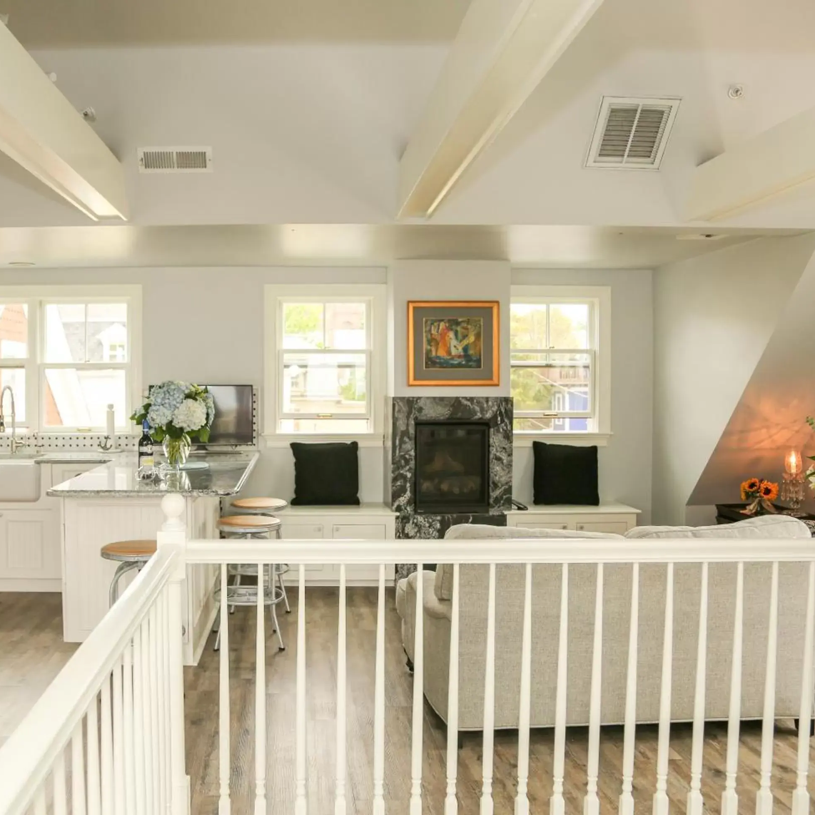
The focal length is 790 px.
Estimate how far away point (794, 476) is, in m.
5.141
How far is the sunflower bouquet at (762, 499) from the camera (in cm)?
521.5
